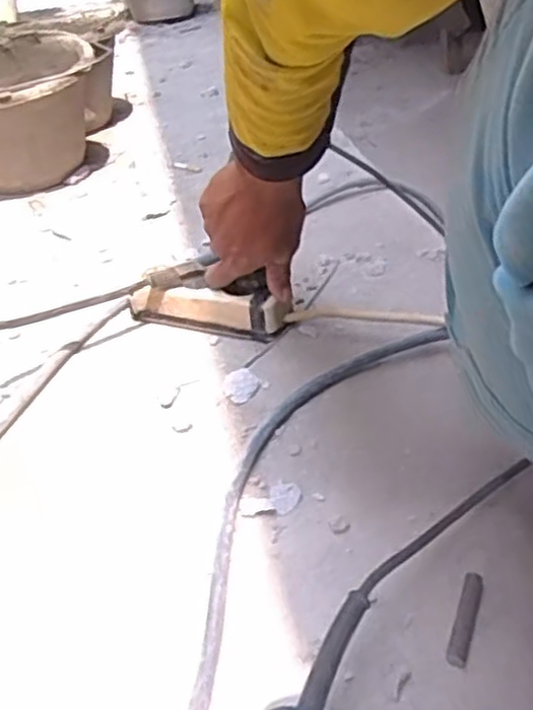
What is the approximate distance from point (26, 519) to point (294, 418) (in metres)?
0.208

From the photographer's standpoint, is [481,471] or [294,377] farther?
[294,377]

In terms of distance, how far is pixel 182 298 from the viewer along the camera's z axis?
0.661 m

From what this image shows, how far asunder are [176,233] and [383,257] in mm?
237

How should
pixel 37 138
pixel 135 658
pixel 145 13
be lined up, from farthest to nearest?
pixel 145 13 → pixel 37 138 → pixel 135 658

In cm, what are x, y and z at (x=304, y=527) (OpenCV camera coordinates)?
(2.2, 11.0, 49.4)

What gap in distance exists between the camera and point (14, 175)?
91.8 centimetres

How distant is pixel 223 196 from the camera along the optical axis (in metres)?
0.583

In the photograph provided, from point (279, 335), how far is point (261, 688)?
0.313 metres

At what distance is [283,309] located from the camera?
654 mm

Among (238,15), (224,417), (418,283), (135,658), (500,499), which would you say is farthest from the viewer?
(418,283)

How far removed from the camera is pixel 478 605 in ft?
1.441

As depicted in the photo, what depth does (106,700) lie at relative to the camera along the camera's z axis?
0.414 metres

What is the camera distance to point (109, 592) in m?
0.465

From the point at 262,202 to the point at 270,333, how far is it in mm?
122

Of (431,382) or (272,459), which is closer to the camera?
(272,459)

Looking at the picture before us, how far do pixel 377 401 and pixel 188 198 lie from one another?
0.437m

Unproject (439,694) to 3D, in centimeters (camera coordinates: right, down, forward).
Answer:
(8.7, 17.3, 40.5)

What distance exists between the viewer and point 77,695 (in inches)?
16.40

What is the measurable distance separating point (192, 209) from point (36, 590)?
52.4cm

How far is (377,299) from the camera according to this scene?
703 mm

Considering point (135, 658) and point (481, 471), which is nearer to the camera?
point (135, 658)

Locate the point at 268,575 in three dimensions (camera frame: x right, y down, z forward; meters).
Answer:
(-0.001, 0.134, 0.468)
